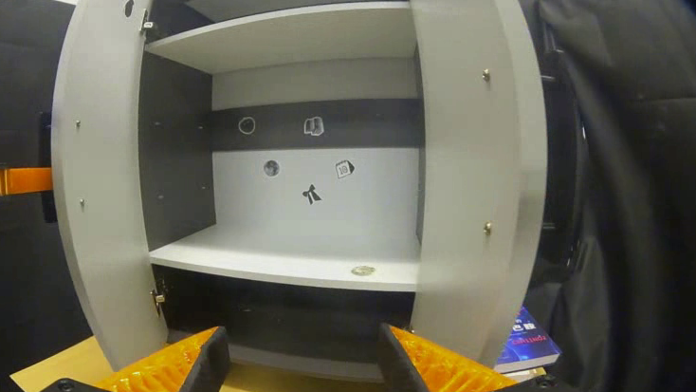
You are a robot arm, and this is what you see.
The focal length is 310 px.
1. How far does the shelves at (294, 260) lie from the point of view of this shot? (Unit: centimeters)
49.6
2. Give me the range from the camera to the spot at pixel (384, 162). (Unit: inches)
25.0
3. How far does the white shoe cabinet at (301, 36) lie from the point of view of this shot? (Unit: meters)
0.456
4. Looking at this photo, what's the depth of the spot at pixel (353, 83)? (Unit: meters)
0.606
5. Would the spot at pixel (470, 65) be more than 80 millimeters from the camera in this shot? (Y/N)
Y
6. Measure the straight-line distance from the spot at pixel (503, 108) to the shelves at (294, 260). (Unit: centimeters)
43.7
